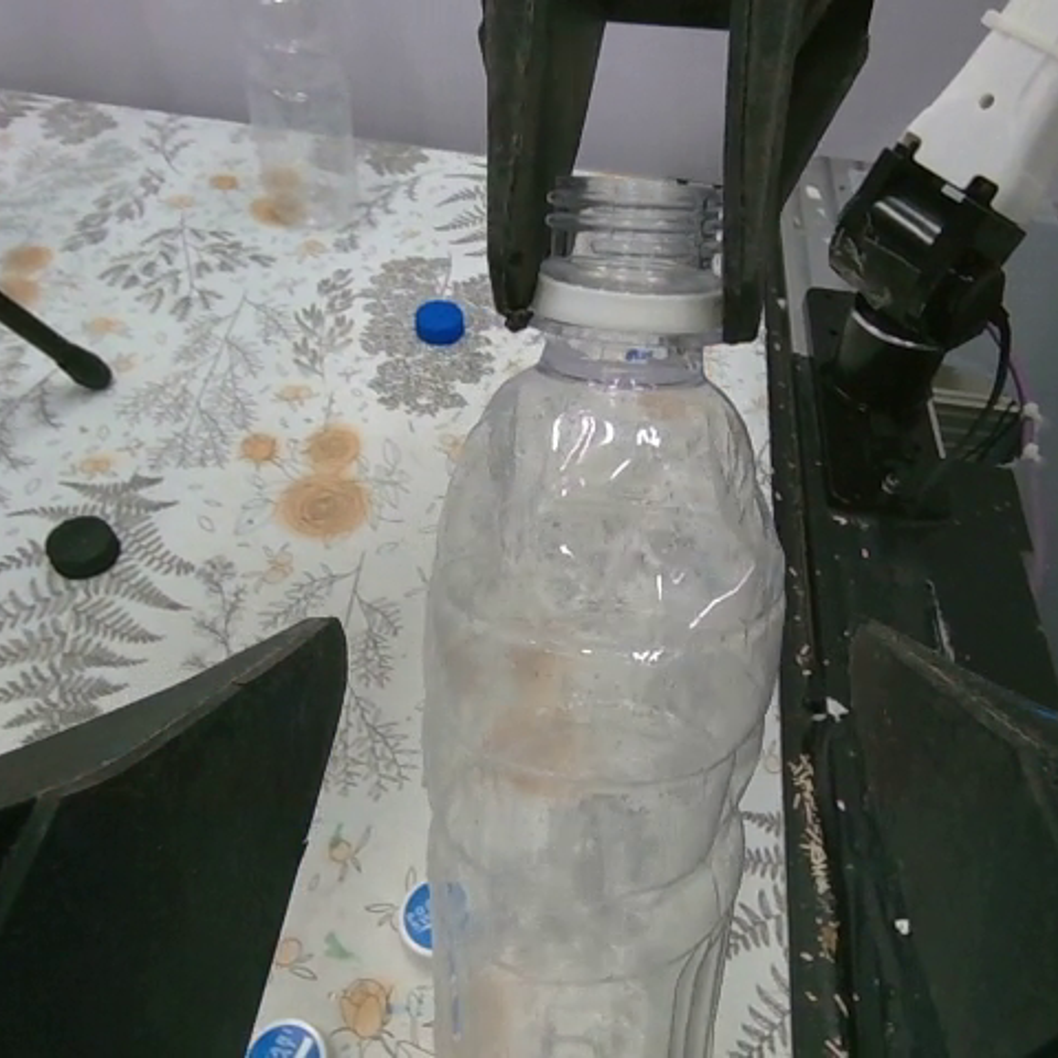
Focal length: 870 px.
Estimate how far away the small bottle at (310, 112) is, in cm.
54.5
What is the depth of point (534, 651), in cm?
12.4
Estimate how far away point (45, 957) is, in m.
0.071
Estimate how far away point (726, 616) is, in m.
0.125
